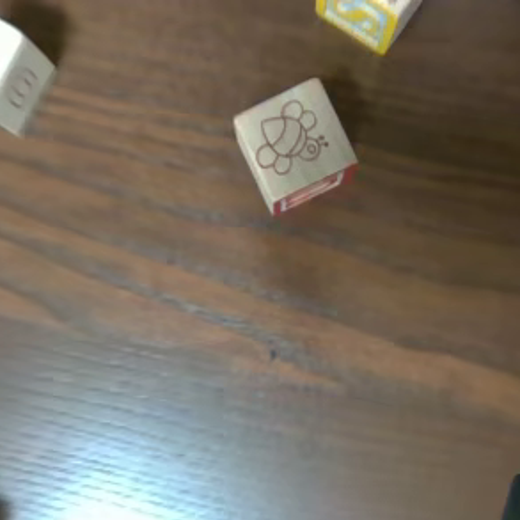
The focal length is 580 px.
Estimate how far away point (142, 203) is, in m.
0.216
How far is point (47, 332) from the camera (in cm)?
22.1
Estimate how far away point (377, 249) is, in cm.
20.6
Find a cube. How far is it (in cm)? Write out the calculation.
Position in the image: (291, 139)
Endpoints: (249, 168), (339, 125)
Size in the image = sqrt((339 - 249)**2 + (168 - 125)**2) = 100 px
Physical size ~ 3.1 cm
Depth = focal length * physical size / size in the image = 580 * 3.1 / 100 = 18.0 cm
